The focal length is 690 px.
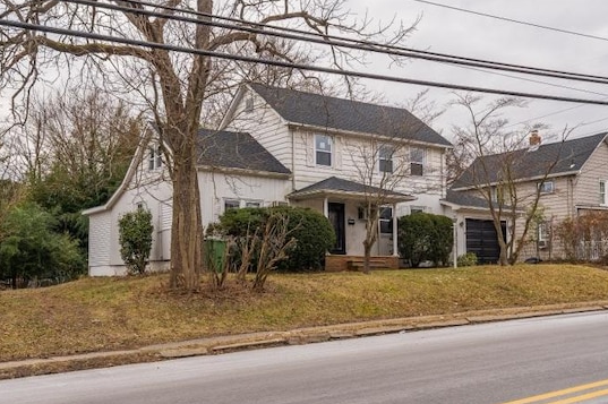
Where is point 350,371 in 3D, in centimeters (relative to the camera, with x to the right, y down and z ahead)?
(61, 223, 904)

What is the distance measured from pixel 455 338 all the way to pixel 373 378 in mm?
4258

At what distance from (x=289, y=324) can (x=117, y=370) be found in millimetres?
4778

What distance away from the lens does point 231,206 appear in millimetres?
22477

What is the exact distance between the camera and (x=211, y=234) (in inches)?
812

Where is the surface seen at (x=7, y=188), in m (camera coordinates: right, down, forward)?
(-11.76, -0.54, 26.86)

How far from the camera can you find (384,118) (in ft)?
82.9

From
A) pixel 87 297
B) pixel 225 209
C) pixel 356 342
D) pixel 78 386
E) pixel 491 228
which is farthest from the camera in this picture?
pixel 491 228

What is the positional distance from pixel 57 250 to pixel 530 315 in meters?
18.6

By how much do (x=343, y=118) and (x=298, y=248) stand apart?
7.55m

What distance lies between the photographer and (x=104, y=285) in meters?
18.7

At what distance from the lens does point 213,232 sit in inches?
812

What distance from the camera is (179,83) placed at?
1530 centimetres

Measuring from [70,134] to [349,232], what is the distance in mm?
18470

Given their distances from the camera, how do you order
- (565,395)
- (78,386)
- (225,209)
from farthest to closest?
(225,209)
(78,386)
(565,395)

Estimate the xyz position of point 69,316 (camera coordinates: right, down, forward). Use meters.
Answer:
(-4.71, 2.30, 13.67)

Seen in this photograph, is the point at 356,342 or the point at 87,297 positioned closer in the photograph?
the point at 356,342

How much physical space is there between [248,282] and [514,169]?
16972mm

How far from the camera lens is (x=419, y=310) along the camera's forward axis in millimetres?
16485

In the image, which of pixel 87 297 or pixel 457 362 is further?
pixel 87 297

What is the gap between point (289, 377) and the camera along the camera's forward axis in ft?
28.8

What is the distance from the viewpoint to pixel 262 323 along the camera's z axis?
14220 millimetres

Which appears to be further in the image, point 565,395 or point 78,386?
point 78,386
